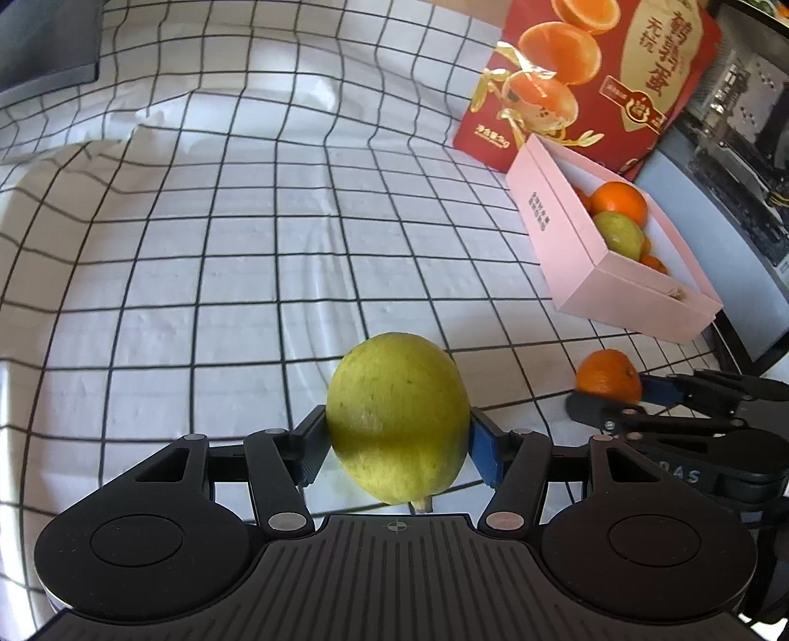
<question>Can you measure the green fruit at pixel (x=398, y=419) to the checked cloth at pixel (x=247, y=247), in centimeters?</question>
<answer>16.0</answer>
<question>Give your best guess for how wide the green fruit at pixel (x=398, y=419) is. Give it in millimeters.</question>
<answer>51</answer>
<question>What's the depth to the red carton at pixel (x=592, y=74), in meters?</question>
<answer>0.280</answer>
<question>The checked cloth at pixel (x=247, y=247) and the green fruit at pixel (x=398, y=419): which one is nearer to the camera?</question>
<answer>green fruit</answer>
